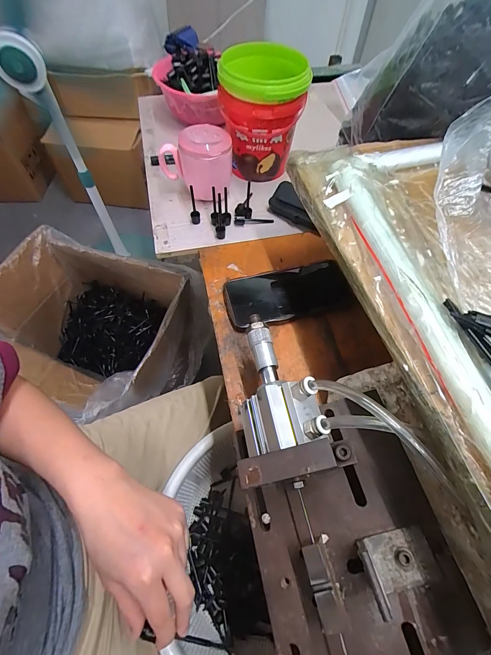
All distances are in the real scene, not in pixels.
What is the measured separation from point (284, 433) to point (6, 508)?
0.214 meters

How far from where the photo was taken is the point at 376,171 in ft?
0.995

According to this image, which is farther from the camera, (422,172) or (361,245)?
(422,172)

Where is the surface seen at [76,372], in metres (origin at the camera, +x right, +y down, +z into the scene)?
(-0.438, 0.117, 0.779)

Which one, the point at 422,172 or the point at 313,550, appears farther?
the point at 422,172

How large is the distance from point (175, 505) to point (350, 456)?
16.2 centimetres

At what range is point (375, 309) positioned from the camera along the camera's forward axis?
23.6 cm

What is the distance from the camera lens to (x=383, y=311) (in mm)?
231

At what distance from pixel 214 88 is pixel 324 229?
1.511ft

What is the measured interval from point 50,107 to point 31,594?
988mm

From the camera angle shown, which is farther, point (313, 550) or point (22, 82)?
point (22, 82)

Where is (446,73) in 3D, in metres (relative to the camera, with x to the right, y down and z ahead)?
(0.214, -0.271, 0.321)

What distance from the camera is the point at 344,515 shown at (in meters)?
0.250

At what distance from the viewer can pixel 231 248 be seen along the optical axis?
1.502 ft

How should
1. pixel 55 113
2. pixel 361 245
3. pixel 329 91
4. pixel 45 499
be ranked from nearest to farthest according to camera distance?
1. pixel 361 245
2. pixel 45 499
3. pixel 329 91
4. pixel 55 113

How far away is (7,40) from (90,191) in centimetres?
43.6

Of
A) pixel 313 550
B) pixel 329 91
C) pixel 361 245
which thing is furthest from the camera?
pixel 329 91

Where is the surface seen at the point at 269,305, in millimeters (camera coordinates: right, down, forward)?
(31, -28, 391)

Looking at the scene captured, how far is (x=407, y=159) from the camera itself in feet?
1.030

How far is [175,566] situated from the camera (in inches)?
9.40

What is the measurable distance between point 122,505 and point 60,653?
18.8 centimetres

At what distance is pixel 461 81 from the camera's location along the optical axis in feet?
1.042

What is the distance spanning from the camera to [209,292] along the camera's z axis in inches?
16.27
